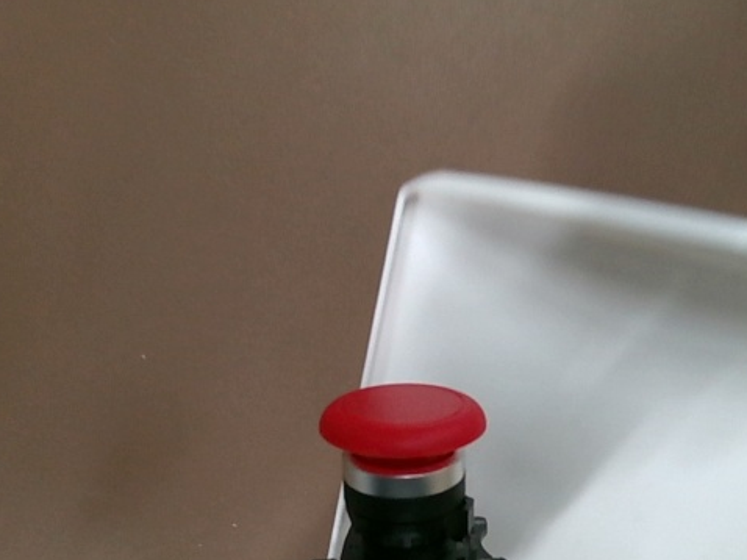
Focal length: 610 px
What is the longest dimension of the red button located at (399, 429) in centimeters? Answer in a sentence.
Physically, the red button located at (399, 429) is about 3.9 cm in length.
